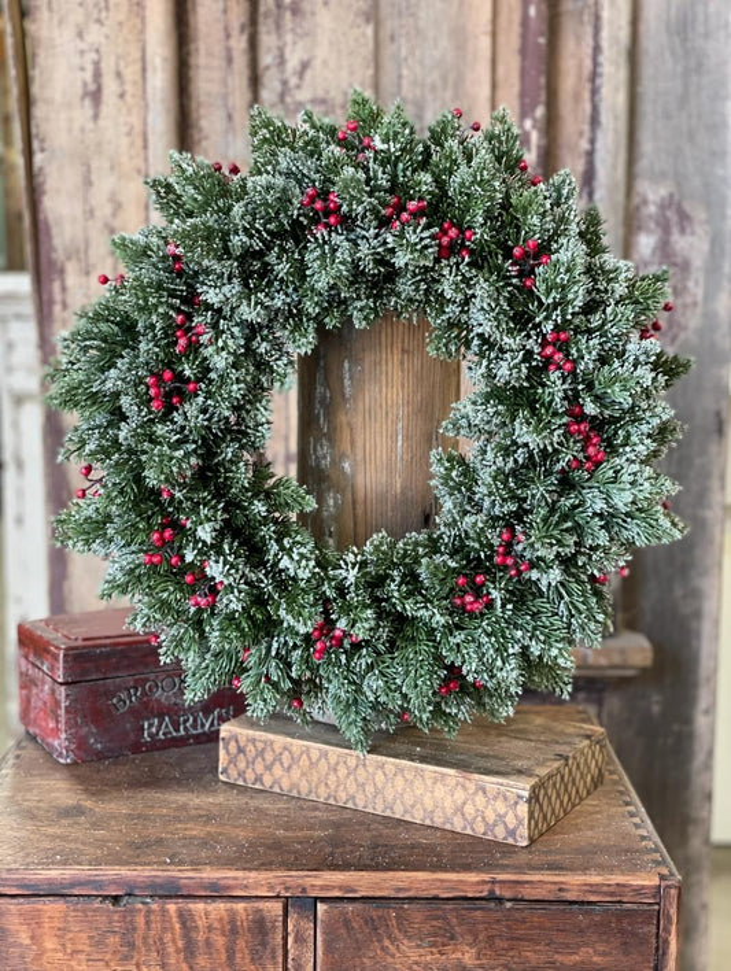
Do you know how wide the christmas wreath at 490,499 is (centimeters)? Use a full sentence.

The width across the christmas wreath at 490,499 works out to 55.6 cm.

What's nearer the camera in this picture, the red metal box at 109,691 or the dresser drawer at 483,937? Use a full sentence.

Between the dresser drawer at 483,937 and the red metal box at 109,691, the nearer to the camera turns out to be the dresser drawer.

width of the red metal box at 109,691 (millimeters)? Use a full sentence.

The width across the red metal box at 109,691 works out to 200 mm.

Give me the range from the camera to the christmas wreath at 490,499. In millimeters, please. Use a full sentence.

The distance from the camera to the christmas wreath at 490,499 is 1268 mm.

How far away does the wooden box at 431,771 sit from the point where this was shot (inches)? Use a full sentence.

Looking through the camera, the wooden box at 431,771 is about 50.9 in away.

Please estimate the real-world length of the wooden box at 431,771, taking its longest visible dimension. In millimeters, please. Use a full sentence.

Tip to tip, the wooden box at 431,771 measures about 339 mm.

